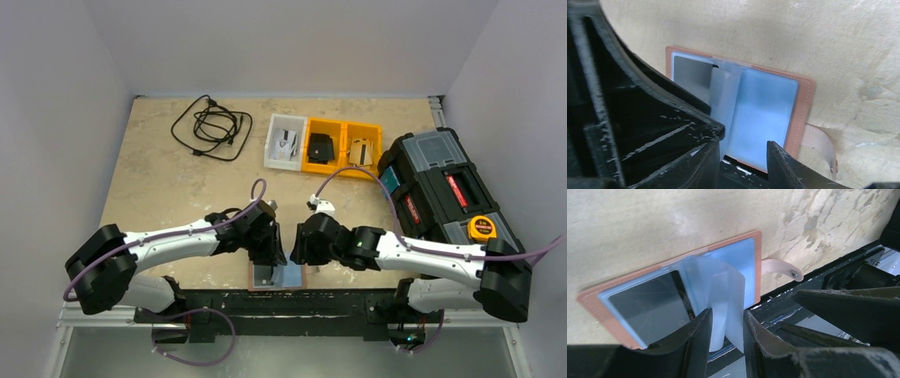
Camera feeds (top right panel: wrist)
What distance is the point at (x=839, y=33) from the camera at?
16.9cm
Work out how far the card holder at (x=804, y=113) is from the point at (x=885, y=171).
8.1cm
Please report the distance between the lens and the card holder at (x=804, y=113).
19.4cm
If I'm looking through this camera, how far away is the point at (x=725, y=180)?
25.9cm
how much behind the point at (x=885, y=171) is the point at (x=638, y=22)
9.2cm
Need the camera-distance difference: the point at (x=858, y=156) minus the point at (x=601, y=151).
6.9cm
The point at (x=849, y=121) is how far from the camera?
17.9cm
